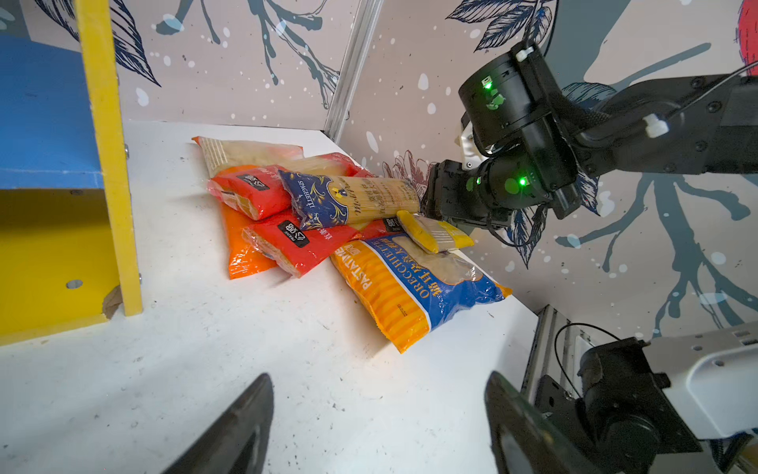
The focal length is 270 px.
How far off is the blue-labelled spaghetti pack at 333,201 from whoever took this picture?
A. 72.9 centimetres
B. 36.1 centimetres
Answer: B
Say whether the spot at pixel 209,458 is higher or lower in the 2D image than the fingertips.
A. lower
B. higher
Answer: A
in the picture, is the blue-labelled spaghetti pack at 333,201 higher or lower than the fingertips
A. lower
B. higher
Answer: B
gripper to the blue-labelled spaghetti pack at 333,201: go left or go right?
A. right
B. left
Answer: B
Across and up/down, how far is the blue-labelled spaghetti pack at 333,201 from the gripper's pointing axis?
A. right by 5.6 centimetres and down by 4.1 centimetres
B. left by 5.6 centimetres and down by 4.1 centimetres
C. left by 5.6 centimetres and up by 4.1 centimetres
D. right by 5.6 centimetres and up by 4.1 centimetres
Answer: B
